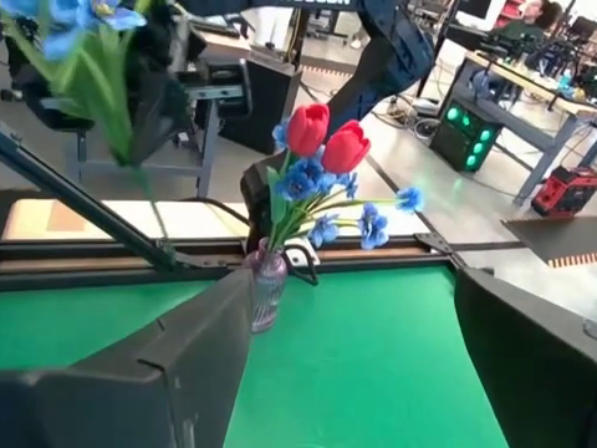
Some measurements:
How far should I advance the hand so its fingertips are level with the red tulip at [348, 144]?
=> 23.2 cm
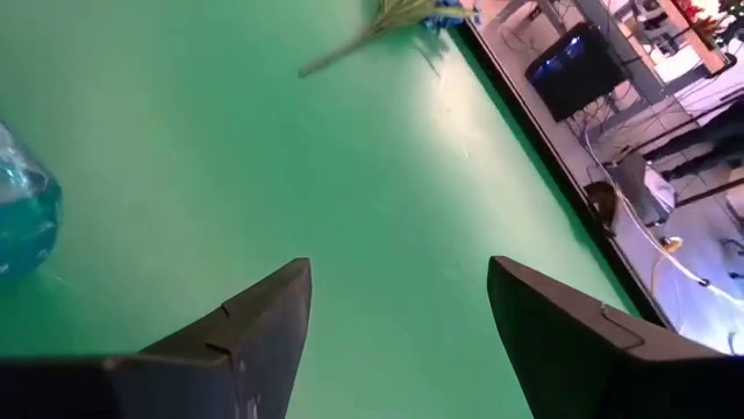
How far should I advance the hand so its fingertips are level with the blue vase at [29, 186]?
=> 1.1 cm
